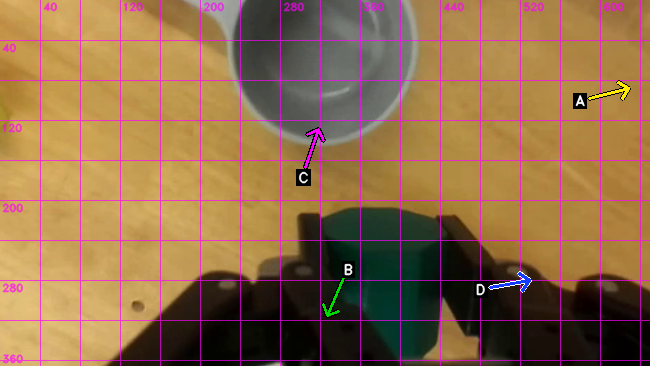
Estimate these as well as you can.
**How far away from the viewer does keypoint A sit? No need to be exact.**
30 cm

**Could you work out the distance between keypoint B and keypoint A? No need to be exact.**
27 cm

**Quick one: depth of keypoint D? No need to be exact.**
13 cm

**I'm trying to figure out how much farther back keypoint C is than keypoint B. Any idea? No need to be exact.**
16 cm

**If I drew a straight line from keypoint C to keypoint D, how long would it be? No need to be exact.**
15 cm

